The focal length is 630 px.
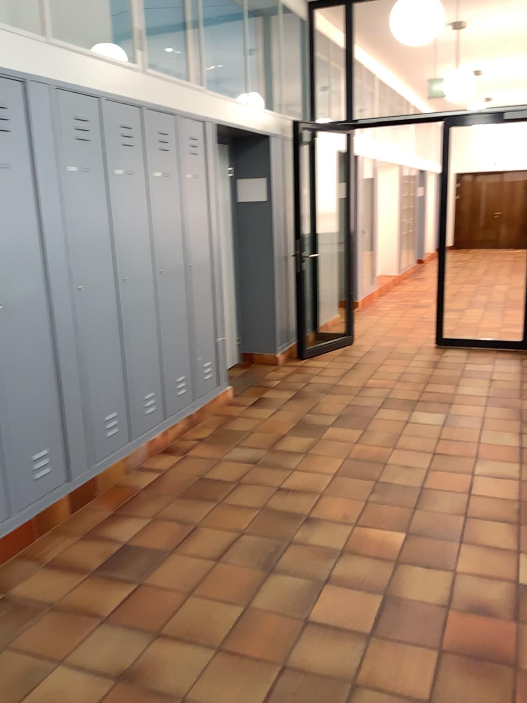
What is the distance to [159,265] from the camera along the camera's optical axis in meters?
4.11

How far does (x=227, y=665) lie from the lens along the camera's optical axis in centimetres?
221

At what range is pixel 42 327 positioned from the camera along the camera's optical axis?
3093mm

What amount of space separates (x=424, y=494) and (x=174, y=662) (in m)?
1.72

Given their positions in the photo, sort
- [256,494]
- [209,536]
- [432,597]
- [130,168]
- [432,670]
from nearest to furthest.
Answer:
[432,670] → [432,597] → [209,536] → [256,494] → [130,168]

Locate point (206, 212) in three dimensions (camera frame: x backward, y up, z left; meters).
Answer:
(-4.70, 1.05, 0.43)

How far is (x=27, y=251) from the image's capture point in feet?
9.72

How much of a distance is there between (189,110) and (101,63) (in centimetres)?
99

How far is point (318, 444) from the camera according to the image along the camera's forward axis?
417 cm

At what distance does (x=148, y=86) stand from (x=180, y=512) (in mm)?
2543

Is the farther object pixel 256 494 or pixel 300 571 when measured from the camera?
pixel 256 494

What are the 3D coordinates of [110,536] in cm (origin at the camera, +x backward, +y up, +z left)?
(-311, -91, 76)

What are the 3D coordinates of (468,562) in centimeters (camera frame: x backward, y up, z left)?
(-279, -93, -91)

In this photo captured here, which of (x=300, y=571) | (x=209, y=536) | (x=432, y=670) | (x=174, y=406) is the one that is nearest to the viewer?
(x=432, y=670)

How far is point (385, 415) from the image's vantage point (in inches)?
184

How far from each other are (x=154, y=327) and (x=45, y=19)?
1895 mm

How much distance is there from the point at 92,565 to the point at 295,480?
1263 millimetres

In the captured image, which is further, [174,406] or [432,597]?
[174,406]

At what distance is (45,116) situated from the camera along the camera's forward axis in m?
3.02

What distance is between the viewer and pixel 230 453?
4065mm

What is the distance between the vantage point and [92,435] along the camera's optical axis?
3.53 meters

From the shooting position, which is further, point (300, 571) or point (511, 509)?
point (511, 509)

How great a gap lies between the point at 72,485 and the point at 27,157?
1.70 metres
